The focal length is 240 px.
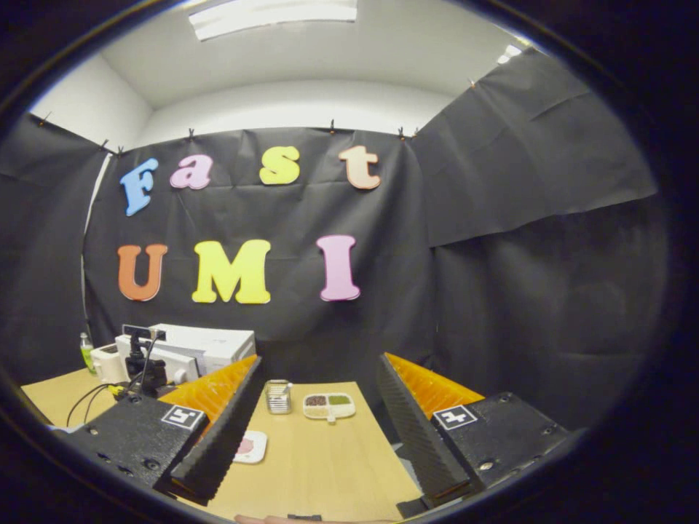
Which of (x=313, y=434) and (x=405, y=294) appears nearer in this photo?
(x=313, y=434)

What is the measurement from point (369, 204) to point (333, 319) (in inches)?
24.02

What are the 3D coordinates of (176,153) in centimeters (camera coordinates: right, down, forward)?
(-90.0, -69.1, 87.0)

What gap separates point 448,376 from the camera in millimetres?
857

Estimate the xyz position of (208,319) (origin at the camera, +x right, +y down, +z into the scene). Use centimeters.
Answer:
(-59.4, 28.4, 83.6)

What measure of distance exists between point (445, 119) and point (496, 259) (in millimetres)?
765

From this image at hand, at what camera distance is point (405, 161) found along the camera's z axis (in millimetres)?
1152

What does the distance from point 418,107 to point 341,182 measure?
1.635m

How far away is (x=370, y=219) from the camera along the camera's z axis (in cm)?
104.2

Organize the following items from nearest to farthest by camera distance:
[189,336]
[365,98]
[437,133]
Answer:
[189,336], [437,133], [365,98]

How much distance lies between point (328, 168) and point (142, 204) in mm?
989

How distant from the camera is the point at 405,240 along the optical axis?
3.505 ft

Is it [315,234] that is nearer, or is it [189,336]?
[189,336]

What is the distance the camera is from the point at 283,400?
0.567m

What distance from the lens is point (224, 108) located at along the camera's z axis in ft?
4.558

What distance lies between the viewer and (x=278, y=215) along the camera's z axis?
0.987 meters

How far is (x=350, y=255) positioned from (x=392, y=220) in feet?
0.940

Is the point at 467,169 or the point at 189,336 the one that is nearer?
the point at 189,336

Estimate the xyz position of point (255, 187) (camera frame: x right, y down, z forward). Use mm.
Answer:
(-426, -399, 969)

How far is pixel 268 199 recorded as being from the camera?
3.210 ft

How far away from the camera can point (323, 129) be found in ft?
3.578

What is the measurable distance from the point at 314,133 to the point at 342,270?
843 mm

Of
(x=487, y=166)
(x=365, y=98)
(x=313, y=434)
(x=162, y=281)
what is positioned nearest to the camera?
(x=313, y=434)
